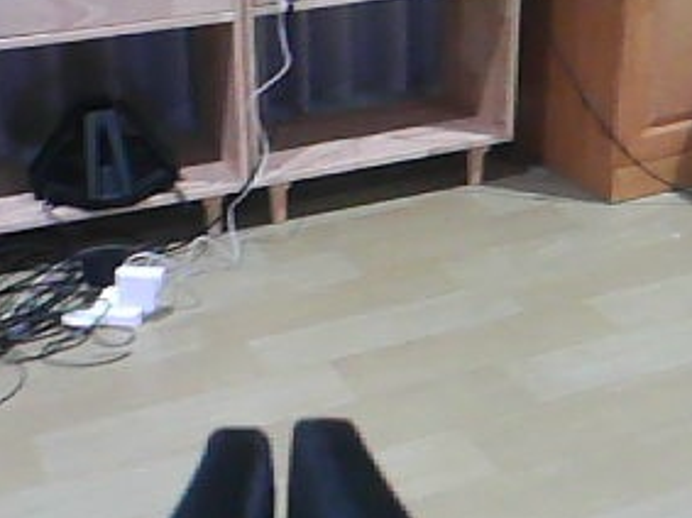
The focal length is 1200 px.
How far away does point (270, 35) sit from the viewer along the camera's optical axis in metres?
2.261

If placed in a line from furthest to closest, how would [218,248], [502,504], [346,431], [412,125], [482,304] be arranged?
1. [412,125]
2. [218,248]
3. [482,304]
4. [502,504]
5. [346,431]

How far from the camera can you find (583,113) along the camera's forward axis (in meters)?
2.507

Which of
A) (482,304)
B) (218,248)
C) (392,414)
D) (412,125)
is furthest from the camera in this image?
(412,125)

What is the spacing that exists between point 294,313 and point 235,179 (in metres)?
0.370

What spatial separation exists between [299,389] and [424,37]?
44.51 inches

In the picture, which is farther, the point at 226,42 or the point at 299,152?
the point at 299,152

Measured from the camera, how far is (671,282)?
7.153 feet

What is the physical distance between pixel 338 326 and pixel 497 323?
0.266 meters

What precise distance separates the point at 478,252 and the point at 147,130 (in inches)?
26.17

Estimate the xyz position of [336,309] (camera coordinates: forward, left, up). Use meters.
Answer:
(2.105, 0.018, -0.088)

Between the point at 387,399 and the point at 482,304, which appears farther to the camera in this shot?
the point at 482,304

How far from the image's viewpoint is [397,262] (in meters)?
2.261

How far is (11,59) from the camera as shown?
2.357m

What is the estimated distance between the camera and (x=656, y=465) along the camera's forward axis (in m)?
1.706

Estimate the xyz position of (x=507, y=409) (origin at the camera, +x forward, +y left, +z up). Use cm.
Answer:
(182.6, -23.7, -22.3)

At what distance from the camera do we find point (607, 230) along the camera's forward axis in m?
2.372

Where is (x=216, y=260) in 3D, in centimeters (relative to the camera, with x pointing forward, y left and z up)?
(227.9, 24.5, -0.4)

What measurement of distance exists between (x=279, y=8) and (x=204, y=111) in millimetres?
342

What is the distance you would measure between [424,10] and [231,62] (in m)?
0.630

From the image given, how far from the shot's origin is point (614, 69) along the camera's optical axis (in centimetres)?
238.3

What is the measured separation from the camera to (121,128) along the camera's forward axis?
2209mm

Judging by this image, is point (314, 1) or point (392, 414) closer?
point (392, 414)
